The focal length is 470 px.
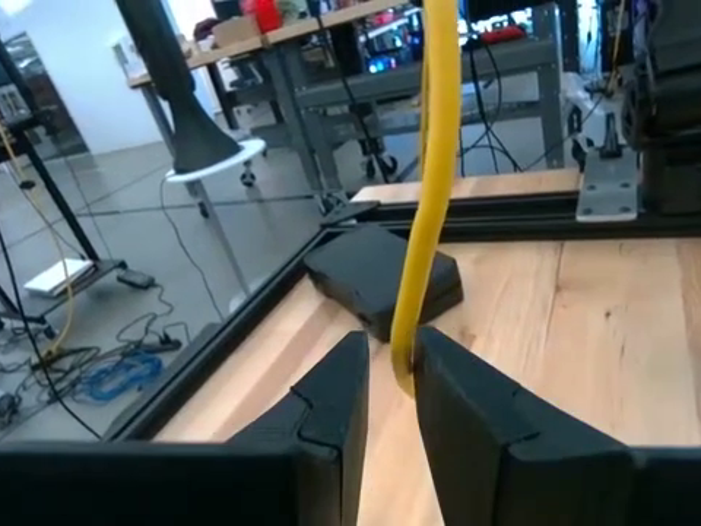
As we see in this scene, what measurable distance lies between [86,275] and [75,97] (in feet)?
12.819

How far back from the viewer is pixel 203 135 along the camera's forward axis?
5.628 feet

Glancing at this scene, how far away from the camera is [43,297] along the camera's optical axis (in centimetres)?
250.4

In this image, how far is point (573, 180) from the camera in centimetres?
55.1

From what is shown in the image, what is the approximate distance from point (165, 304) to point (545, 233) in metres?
2.159

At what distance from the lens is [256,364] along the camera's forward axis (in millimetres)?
424

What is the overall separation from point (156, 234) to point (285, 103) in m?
1.461

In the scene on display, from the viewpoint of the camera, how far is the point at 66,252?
10.123 ft

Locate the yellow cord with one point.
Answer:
(403, 348)

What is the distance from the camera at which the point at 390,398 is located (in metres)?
0.343

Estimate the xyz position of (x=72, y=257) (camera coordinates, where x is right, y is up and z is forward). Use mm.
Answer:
(-1712, 32, 2902)

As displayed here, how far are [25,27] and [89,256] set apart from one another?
3.871 meters

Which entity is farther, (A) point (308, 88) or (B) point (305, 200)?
(B) point (305, 200)

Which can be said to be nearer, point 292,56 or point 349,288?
point 349,288

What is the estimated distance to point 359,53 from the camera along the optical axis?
267.2cm

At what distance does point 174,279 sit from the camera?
2.537m

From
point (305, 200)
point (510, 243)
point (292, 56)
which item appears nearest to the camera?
point (510, 243)

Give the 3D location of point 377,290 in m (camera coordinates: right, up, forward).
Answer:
(0.023, -0.023, 0.403)
